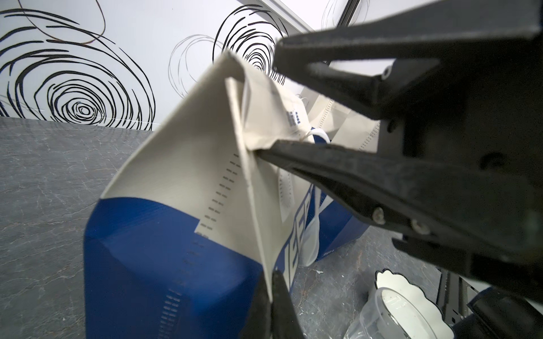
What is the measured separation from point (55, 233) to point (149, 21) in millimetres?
459

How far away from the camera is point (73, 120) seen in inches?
17.70

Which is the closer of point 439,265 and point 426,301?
point 439,265

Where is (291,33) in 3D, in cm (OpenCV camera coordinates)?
(7.8, -47.2, 69.1)

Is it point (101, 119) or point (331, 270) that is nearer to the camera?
point (331, 270)

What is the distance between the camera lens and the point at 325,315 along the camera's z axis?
30.1 cm

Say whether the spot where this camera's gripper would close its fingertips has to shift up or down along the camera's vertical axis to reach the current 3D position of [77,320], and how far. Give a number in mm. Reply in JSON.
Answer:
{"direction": "down", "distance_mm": 90}

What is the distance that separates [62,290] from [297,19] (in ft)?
2.613

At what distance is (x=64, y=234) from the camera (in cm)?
24.4

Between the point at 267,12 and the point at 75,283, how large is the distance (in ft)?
2.417

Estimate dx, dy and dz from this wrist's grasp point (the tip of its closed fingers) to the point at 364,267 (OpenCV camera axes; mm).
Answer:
(216, 154, 338)

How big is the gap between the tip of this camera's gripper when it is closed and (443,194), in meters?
0.078

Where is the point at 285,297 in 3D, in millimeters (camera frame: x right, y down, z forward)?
(6, 46, 74)

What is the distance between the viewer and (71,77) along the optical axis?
418 millimetres

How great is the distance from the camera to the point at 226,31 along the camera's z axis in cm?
56.1

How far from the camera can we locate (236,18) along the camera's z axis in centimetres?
55.9

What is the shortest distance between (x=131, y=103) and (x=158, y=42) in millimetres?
166

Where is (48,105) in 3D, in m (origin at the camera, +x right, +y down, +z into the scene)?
(-0.484, -0.136, 0.415)

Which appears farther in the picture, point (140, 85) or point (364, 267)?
point (140, 85)

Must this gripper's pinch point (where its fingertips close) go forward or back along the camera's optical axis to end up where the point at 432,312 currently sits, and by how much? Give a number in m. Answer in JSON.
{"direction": "forward", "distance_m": 0.256}

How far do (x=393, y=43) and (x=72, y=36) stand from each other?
0.599 m

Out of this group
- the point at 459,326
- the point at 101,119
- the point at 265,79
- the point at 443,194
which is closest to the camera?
the point at 443,194

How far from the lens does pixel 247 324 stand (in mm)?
62

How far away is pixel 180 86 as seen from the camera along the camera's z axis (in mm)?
565

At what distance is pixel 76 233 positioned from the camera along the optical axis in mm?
250

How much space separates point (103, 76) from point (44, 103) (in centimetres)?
12.4

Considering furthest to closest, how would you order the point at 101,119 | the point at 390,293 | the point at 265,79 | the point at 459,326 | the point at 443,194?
the point at 101,119, the point at 459,326, the point at 390,293, the point at 265,79, the point at 443,194
